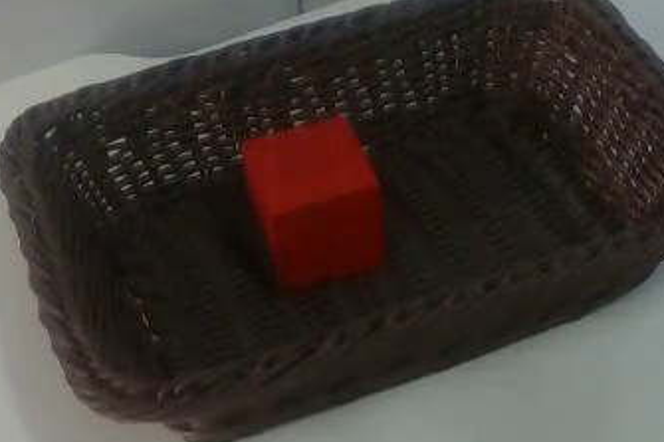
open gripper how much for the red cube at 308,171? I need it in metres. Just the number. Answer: 0.053
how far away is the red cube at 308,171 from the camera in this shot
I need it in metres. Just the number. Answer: 0.518
